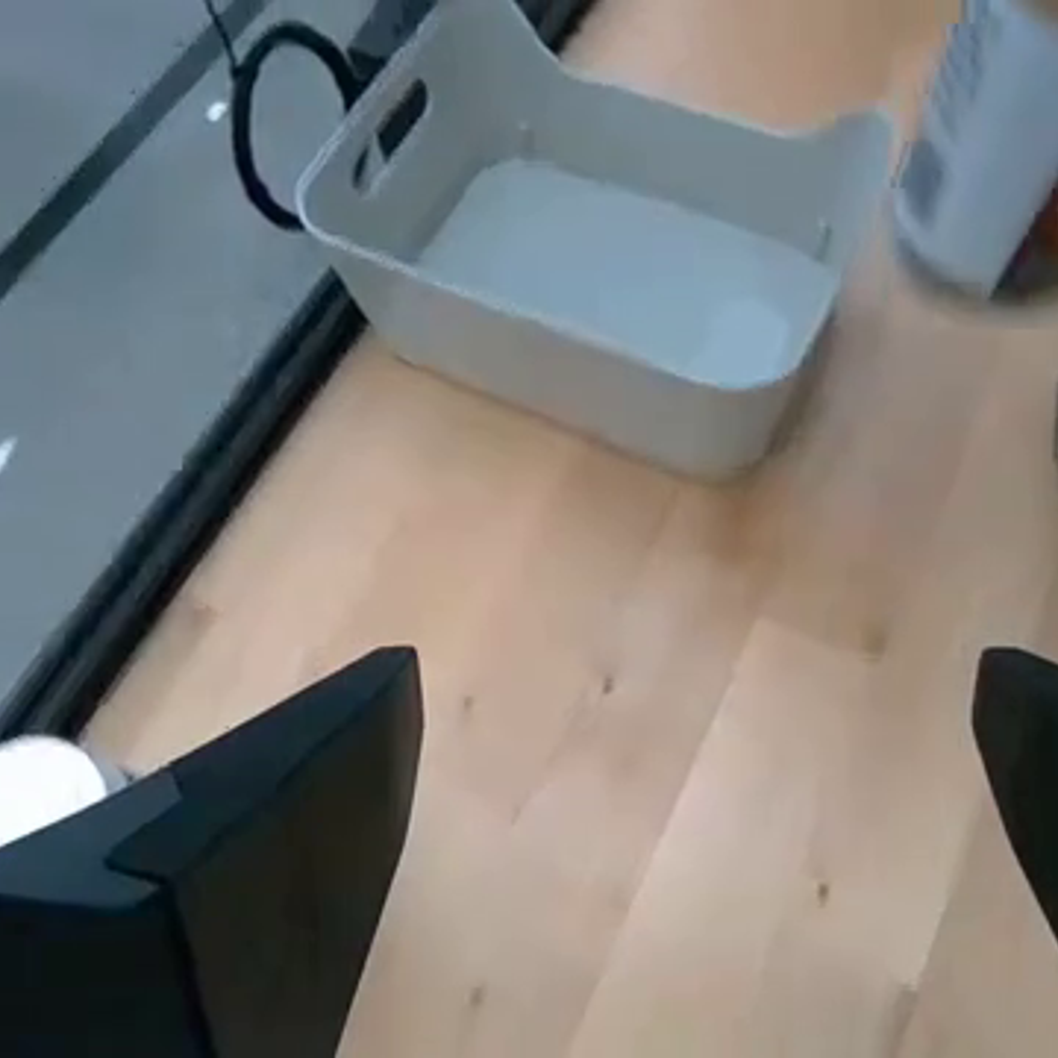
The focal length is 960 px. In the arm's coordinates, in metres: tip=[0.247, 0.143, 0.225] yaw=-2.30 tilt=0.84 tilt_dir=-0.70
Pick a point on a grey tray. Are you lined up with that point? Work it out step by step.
Grey tray: pixel (577, 280)
Where the gripper would land if lowered straight down: (676, 929)
Offset right in the image ≈ -0.035 m
Offset up in the image ≈ 0.264 m
Image right, in the arm's axes = (cos(yaw), sin(yaw)) = (cos(-2.30), sin(-2.30)) = (-0.666, -0.746)
Image up, in the arm's axes = (-sin(yaw), cos(yaw)) = (0.746, -0.666)
Move = offset right × image right + offset up × image up = -0.035 × (-0.666, -0.746) + 0.264 × (0.746, -0.666) = (0.220, -0.150) m
Goal = tip + move = (0.247, 0.143) + (0.220, -0.150) = (0.467, -0.007) m
Length of the move = √(0.220² + (-0.150)²) = 0.266 m
Lined up (within 0.02 m)? 0.266 ≥ 0.02, so no
